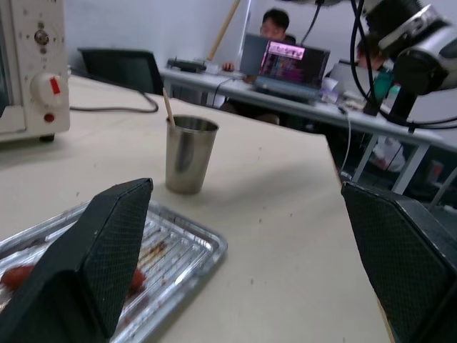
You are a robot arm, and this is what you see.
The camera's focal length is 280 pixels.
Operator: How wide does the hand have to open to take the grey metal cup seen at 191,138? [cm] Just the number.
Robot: 5.3
